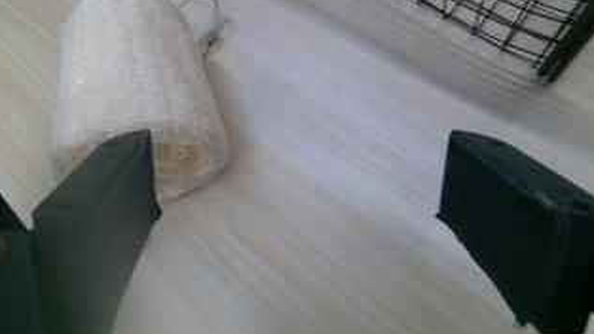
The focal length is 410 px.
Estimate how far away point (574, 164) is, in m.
0.15
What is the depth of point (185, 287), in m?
0.18
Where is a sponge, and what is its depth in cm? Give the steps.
Pixel: (135, 86)
Endpoints: (59, 86), (214, 100)
Size in the image = √((214 - 59)² + (100 - 86)²) = 156 px
True size ≈ 5.8 cm
Distance = focal length · true size / size in the image = 410 · 5.8 / 156 = 15.2 cm
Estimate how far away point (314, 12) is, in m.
0.20
